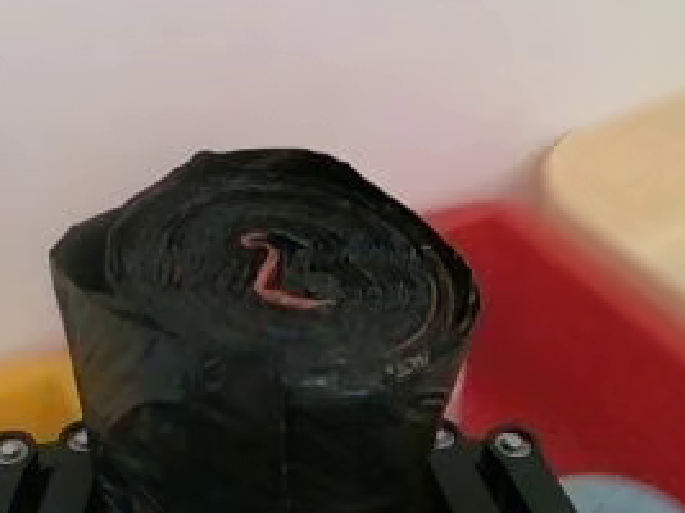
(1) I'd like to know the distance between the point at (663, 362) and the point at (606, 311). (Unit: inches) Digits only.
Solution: 1.1
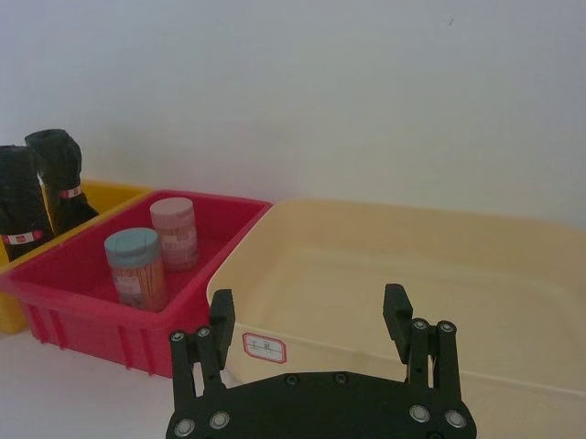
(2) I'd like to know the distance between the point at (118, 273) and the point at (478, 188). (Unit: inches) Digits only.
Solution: 15.4
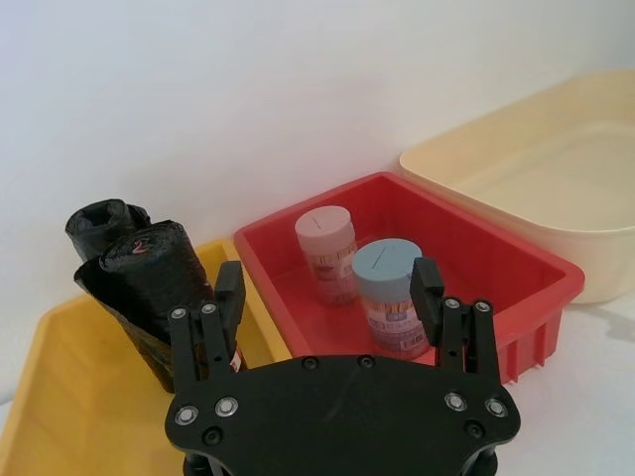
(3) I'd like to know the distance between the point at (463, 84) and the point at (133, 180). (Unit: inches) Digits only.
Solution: 15.3
